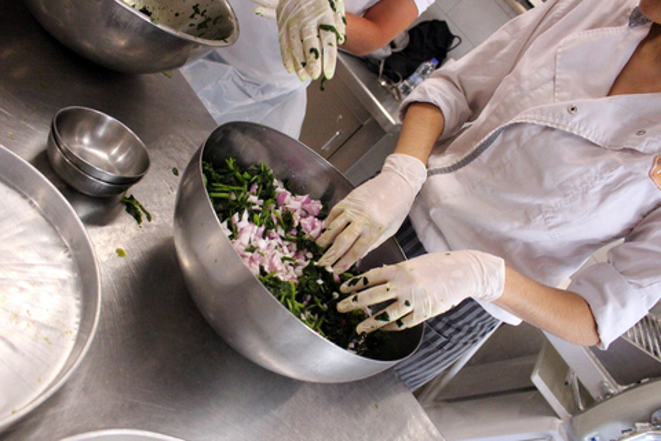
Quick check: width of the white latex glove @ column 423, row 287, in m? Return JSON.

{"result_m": 0.081}

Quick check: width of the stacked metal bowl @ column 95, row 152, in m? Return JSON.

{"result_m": 0.135}

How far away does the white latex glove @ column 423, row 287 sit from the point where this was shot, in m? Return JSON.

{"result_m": 0.909}

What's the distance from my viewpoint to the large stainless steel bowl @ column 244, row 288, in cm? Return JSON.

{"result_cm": 74.4}

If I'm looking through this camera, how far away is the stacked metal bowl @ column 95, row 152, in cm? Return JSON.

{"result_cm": 89.5}

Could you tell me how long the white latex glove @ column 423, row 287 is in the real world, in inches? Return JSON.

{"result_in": 9.2}

